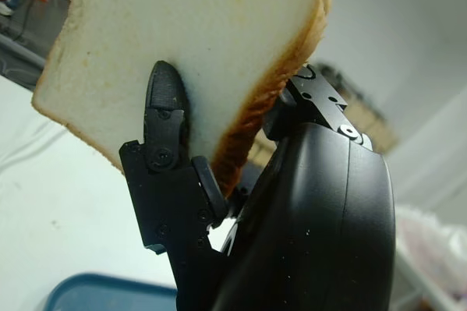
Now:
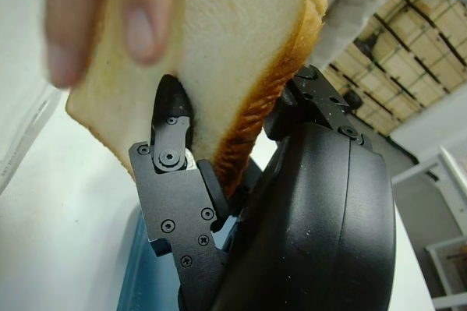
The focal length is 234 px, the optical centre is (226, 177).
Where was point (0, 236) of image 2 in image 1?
out of view
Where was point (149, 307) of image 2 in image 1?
out of view
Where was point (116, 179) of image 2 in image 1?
[27, 272]
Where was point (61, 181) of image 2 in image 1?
out of view
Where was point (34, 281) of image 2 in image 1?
out of view
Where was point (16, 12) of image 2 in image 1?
out of view
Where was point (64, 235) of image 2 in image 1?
out of view
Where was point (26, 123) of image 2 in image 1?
out of view
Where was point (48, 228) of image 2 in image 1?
out of view
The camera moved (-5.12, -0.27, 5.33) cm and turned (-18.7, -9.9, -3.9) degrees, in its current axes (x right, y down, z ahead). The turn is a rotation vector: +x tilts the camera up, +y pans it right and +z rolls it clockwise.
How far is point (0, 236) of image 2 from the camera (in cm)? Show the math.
Same point in image 1: out of view, so can't triangulate
Depth by eye ≈ 14.2 cm
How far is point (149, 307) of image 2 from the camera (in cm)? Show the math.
Same point in image 1: out of view, so can't triangulate
Depth by eye ≈ 16.6 cm
